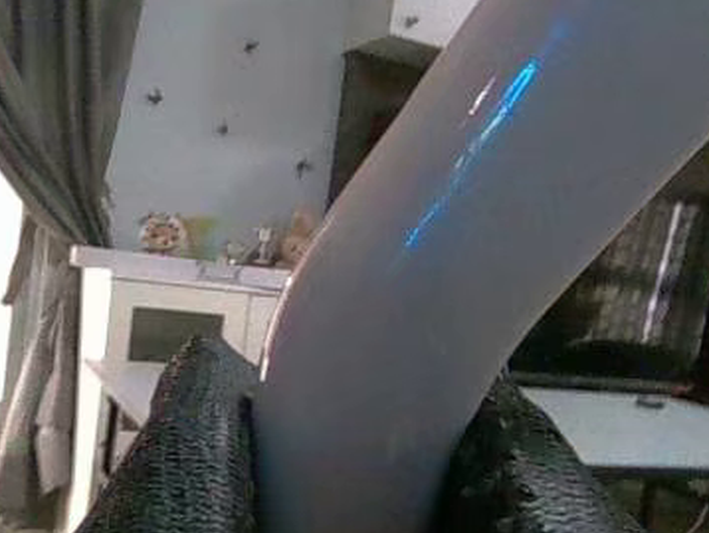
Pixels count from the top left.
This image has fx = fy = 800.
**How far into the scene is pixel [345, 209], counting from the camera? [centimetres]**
7.8 cm.

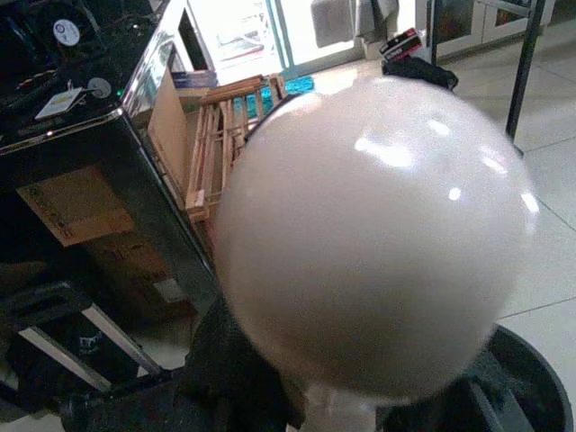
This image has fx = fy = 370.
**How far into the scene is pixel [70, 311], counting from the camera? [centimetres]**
66.5 cm.

